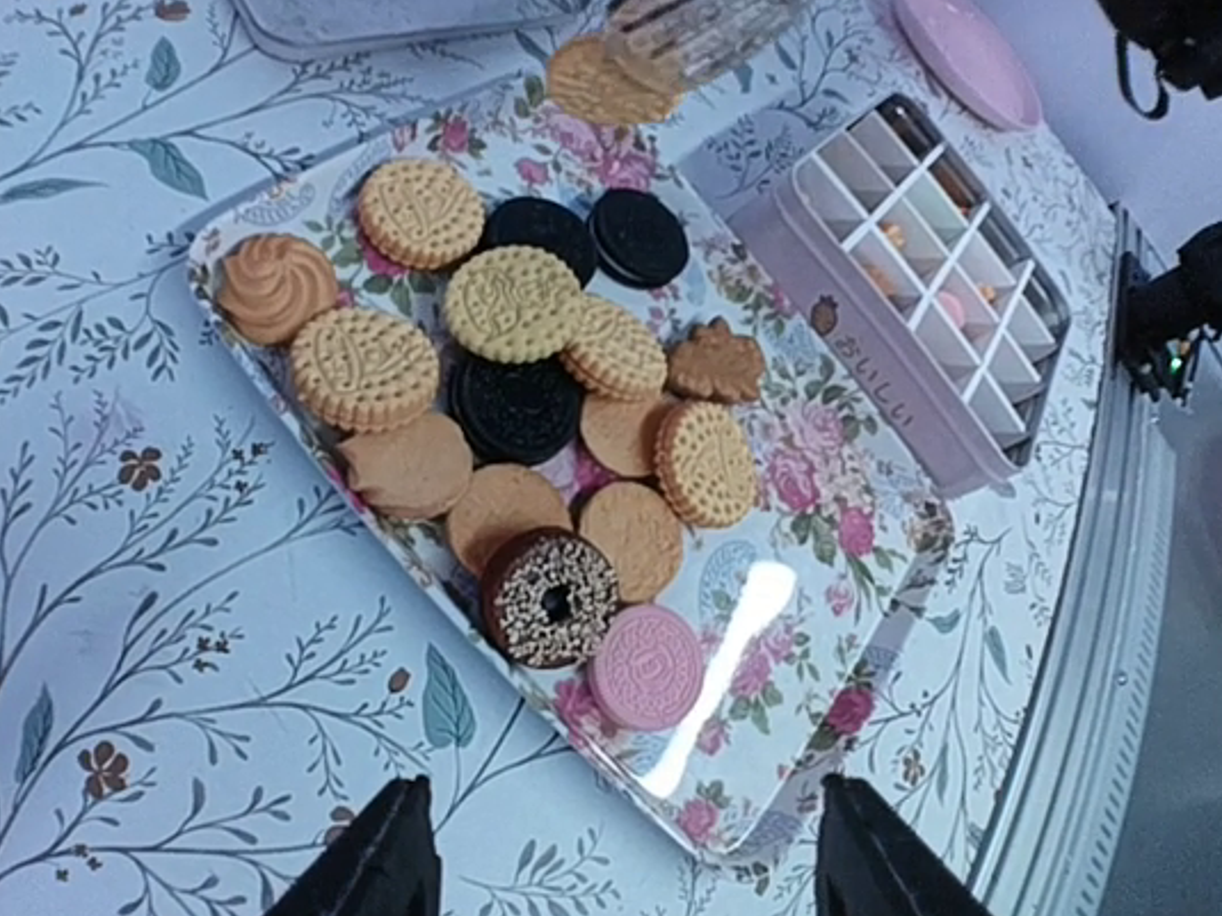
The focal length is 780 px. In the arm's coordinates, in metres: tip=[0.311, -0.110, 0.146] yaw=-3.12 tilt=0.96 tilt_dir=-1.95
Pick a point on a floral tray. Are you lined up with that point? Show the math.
Floral tray: pixel (786, 592)
Where the gripper would land if lowered straight down: (389, 767)
Gap right in the picture ≈ 0.155 m
Gap up in the picture ≈ 0.070 m
Picture right, in the arm's axes = (cos(yaw), sin(yaw)) = (cos(-3.12), sin(-3.12)) = (-1.000, -0.022)
Picture up, in the arm's axes = (-sin(yaw), cos(yaw)) = (0.022, -1.000)
Move = gap right × picture right + gap up × picture up = 0.155 × (-1.000, -0.022) + 0.070 × (0.022, -1.000) = (-0.153, -0.073) m
New position = tip + move = (0.311, -0.110) + (-0.153, -0.073) = (0.158, -0.183) m
Distance to move = √((-0.153)² + (-0.073)²) = 0.170 m
Lined up (within 0.02 m)? 0.170 ≥ 0.02, so no
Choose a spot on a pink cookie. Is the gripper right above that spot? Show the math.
Pink cookie: pixel (645, 679)
Where the gripper would land if lowered straight down: (389, 767)
Gap right in the picture ≈ 0.084 m
Gap up in the picture ≈ 0.032 m
Picture right, in the arm's axes = (cos(yaw), sin(yaw)) = (cos(-3.12), sin(-3.12)) = (-1.000, -0.022)
Picture up, in the arm's axes = (-sin(yaw), cos(yaw)) = (0.022, -1.000)
Move = gap right × picture right + gap up × picture up = 0.084 × (-1.000, -0.022) + 0.032 × (0.022, -1.000) = (-0.083, -0.034) m
New position = tip + move = (0.311, -0.110) + (-0.083, -0.034) = (0.228, -0.144) m
Distance to move = √((-0.083)² + (-0.034)²) = 0.090 m
Lined up (within 0.02 m)? 0.090 ≥ 0.02, so no
